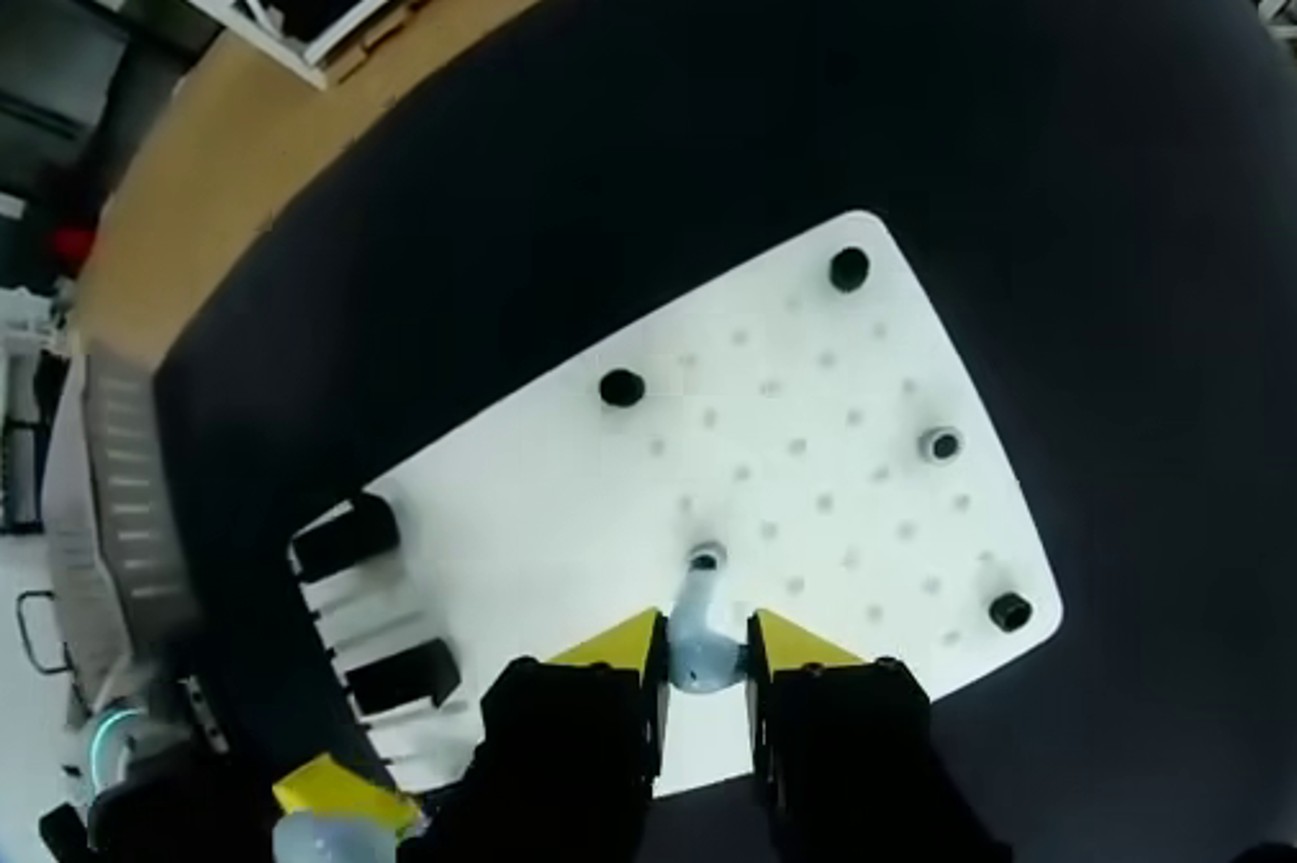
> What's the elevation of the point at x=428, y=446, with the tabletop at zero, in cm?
About 0.0 cm
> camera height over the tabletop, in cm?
About 17.5 cm
